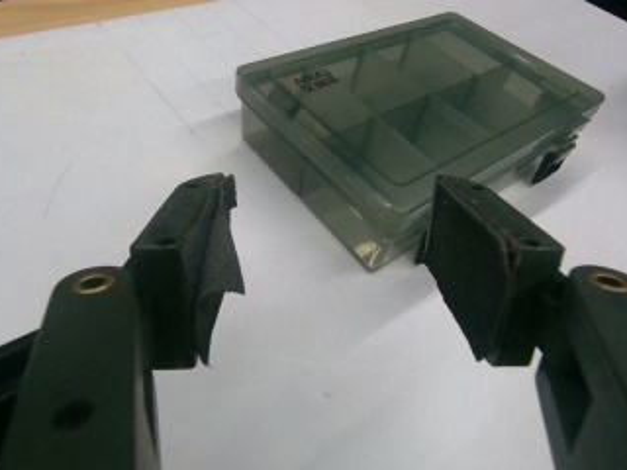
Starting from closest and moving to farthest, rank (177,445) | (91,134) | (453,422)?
(177,445) < (453,422) < (91,134)

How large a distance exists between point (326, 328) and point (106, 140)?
0.175 m

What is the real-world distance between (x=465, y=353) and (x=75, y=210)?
0.686ft

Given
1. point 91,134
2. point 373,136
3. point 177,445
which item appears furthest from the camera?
point 91,134

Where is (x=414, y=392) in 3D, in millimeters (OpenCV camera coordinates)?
(44, 69, 187)

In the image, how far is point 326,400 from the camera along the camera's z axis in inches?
7.06

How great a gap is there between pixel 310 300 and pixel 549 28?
439 millimetres

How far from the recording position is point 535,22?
1.514ft

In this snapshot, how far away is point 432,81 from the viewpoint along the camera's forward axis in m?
0.279

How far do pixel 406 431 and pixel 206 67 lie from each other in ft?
0.912

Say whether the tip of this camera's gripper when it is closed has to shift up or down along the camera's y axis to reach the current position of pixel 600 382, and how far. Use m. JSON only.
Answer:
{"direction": "down", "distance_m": 0.025}

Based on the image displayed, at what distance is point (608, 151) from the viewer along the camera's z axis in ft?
1.070

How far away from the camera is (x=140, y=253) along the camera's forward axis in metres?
0.077

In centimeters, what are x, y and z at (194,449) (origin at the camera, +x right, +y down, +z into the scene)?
(-4.5, 8.2, 16.0)

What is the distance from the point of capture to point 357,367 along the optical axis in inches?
7.49

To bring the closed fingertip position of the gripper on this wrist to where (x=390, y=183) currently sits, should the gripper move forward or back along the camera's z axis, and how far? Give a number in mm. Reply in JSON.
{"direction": "forward", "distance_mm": 93}

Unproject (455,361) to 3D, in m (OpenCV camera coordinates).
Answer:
(0.066, 0.059, 0.199)

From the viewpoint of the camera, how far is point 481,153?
8.72 inches

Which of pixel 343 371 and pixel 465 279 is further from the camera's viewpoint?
pixel 343 371

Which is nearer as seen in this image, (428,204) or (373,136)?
(428,204)

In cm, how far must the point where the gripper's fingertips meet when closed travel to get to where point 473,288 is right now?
3.8

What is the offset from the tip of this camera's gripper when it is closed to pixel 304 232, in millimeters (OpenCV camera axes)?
(-8, 3, 126)

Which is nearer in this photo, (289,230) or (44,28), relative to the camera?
(289,230)

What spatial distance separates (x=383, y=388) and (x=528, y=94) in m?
0.218

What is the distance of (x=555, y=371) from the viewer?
0.074 m

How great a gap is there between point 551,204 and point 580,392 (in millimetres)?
242

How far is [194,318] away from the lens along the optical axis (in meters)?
0.083
